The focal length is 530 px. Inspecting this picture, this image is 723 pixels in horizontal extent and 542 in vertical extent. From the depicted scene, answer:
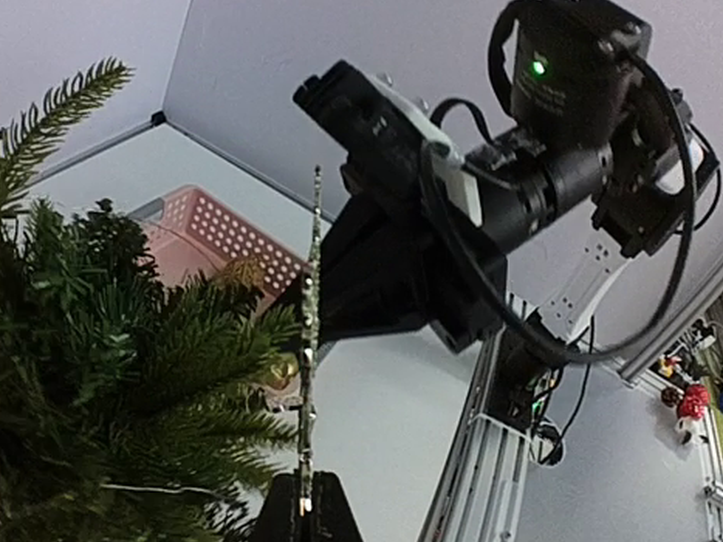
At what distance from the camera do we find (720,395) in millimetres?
2800

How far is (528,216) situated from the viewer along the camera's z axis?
257mm

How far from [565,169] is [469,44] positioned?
1.849ft

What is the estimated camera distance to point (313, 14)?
2.566ft

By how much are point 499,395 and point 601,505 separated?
0.236 metres

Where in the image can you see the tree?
(30, 370)

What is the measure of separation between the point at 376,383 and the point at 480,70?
48.6 centimetres

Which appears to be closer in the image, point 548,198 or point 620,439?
point 548,198

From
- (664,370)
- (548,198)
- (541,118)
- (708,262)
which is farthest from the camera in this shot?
(664,370)

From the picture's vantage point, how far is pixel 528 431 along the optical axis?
0.728 metres

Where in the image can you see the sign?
(310, 327)

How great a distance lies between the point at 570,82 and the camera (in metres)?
0.212

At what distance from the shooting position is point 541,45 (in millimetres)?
210

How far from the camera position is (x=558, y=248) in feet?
2.868

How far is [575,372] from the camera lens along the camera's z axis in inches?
34.64

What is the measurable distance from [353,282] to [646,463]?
0.807 m

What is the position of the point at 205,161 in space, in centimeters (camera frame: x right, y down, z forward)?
(-27.9, -19.4, 89.8)

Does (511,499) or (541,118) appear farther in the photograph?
(511,499)

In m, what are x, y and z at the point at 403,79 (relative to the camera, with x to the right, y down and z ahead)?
(0.070, -0.301, 0.797)
